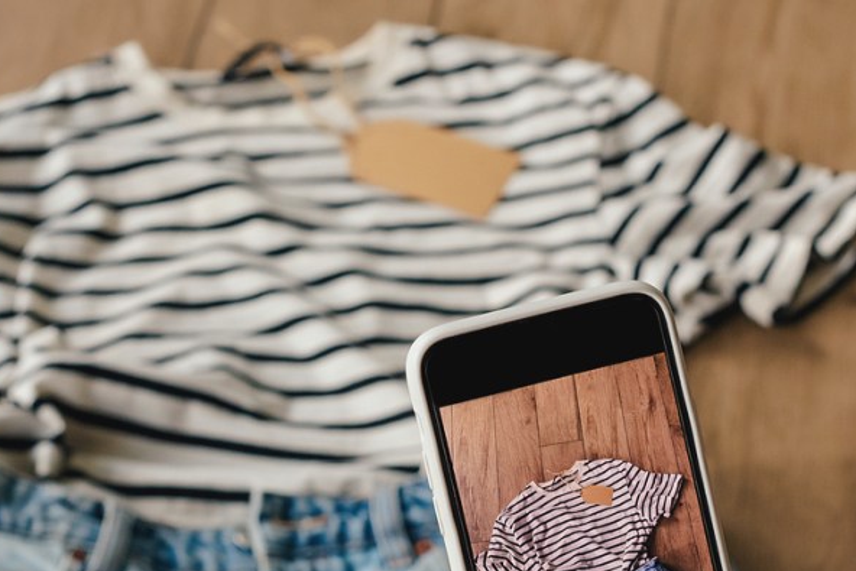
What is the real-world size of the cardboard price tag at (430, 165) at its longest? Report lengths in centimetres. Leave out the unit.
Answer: 8.4
